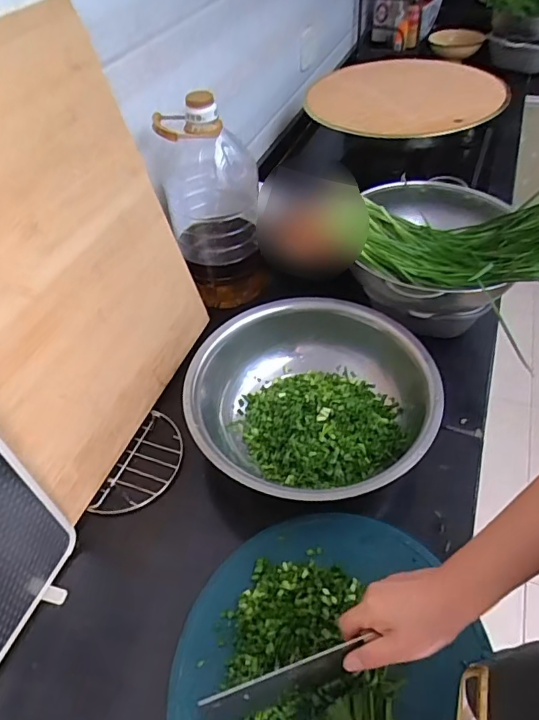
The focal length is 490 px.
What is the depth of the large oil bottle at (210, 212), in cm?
85.7
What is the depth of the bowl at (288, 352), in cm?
71.2
